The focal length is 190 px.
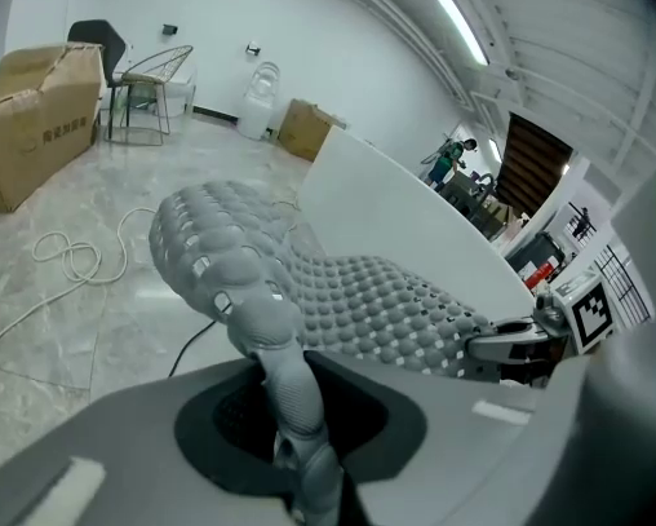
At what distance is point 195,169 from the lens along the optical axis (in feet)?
3.17

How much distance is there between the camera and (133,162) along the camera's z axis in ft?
2.31

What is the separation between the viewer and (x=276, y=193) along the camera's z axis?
4.178 feet

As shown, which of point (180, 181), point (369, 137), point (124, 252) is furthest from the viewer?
point (369, 137)

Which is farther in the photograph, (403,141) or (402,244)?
(403,141)

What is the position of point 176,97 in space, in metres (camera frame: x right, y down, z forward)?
(-1.559, -1.818, 1.303)

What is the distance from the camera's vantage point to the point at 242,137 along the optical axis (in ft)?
6.02

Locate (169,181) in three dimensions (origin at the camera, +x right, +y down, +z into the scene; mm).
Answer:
(-822, -437, 776)

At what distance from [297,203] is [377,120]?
2951 millimetres

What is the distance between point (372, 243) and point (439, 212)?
0.966 feet

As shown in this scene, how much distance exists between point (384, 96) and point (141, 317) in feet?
13.33

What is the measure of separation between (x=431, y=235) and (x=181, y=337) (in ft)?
2.69

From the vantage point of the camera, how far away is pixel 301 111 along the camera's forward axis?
2053 mm

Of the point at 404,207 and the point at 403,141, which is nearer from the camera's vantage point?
the point at 404,207

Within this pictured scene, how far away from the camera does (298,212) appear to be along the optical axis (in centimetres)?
124.0

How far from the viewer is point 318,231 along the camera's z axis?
1.13 m

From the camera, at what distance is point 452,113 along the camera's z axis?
3.41 metres
